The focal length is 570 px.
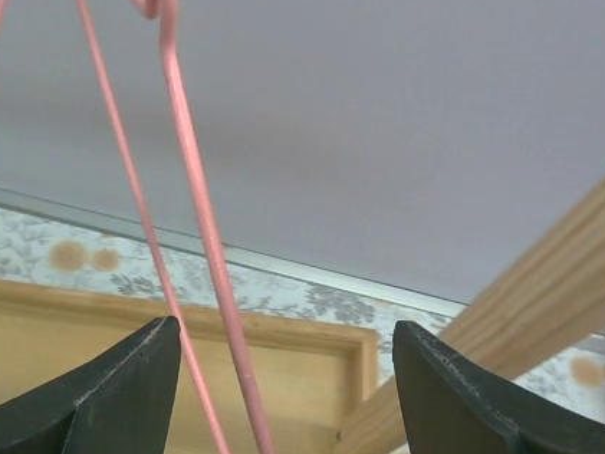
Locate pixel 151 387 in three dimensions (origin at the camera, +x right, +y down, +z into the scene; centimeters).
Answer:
(-3.2, 3.4, 11.7)

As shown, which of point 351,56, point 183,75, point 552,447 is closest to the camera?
point 552,447

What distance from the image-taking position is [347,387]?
1.924ft

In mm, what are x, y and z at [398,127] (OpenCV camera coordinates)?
(84, -87, 504)

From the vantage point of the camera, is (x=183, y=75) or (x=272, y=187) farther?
(x=272, y=187)

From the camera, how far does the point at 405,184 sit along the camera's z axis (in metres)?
0.559

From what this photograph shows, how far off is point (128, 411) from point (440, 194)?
0.496 m

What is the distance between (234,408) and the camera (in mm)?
550

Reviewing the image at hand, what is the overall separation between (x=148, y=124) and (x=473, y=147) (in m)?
0.304

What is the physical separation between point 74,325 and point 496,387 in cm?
53.9

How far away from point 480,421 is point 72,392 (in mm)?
64

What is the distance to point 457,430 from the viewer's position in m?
0.091

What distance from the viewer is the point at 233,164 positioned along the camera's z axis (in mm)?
572

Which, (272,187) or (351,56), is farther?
(272,187)

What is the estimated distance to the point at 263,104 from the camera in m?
0.507

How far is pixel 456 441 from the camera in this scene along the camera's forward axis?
9.2cm

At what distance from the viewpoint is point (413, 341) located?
0.412ft

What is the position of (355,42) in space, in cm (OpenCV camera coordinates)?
(4.1, -14.2, 44.5)

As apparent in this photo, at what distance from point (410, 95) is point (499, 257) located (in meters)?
0.243

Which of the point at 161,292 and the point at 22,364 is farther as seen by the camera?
the point at 161,292

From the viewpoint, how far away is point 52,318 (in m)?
0.556

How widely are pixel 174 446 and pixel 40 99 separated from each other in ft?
1.163

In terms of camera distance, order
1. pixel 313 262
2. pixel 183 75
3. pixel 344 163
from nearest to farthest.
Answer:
pixel 183 75, pixel 344 163, pixel 313 262
